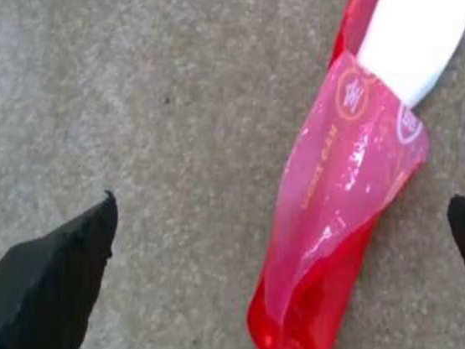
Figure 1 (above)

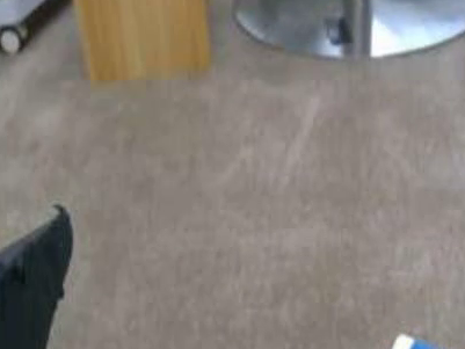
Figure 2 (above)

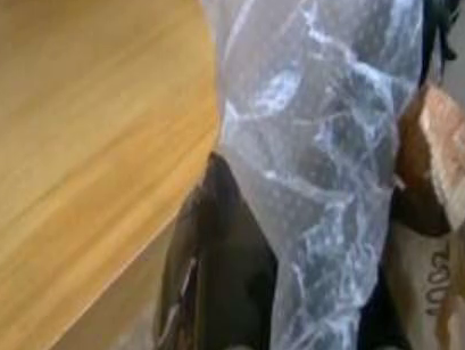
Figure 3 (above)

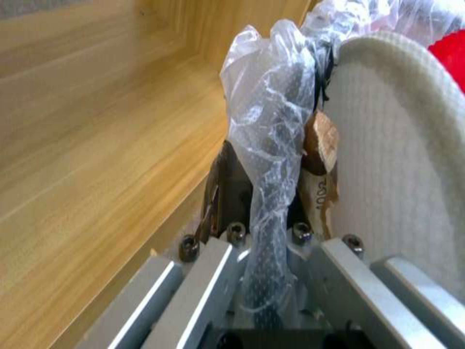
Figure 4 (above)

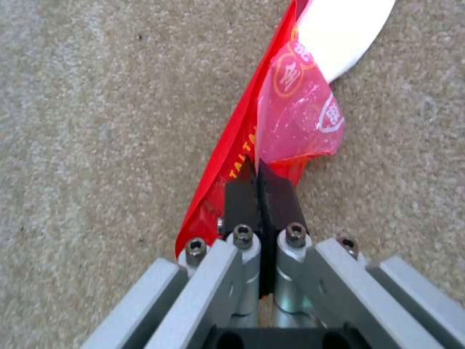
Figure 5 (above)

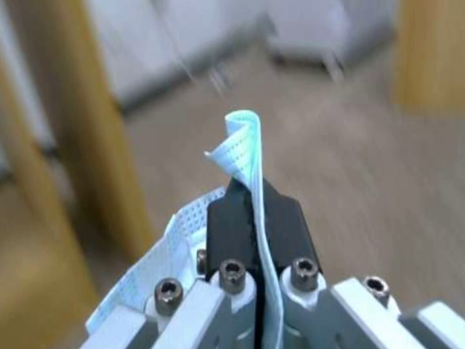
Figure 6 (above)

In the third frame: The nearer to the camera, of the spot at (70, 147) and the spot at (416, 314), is the spot at (416, 314).
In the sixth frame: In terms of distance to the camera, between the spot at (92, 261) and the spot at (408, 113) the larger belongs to the spot at (408, 113).
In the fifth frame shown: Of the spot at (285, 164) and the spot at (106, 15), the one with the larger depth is the spot at (106, 15).
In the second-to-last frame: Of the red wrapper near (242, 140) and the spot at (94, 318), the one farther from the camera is the spot at (94, 318).
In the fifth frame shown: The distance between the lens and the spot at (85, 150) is 184 millimetres.
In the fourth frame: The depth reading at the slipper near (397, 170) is 104 millimetres.
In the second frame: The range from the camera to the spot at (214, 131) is 933 millimetres.
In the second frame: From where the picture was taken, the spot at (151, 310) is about 658 millimetres away.
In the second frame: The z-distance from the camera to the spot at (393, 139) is 858 millimetres.
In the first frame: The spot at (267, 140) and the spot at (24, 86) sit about 224 millimetres from each other.
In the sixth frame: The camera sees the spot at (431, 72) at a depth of 753 millimetres.
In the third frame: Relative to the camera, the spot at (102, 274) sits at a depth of 332 millimetres.
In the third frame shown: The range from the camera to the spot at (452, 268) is 138 millimetres.
